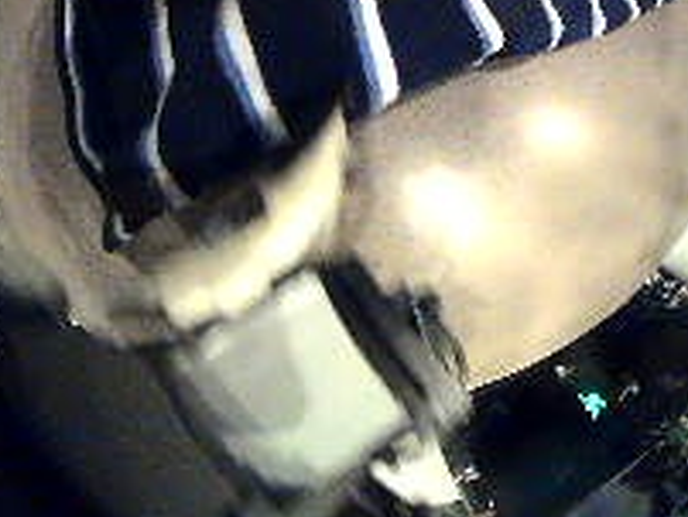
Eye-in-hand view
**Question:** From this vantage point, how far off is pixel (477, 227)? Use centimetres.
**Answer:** I'd say 8.3 centimetres.

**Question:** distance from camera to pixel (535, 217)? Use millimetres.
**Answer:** Looks like 83 millimetres.

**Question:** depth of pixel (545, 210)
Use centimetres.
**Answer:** Looks like 8.1 centimetres.

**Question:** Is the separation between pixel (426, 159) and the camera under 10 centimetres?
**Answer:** Yep.

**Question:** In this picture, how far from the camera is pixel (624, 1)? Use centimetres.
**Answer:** Estimated at 2.3 centimetres.

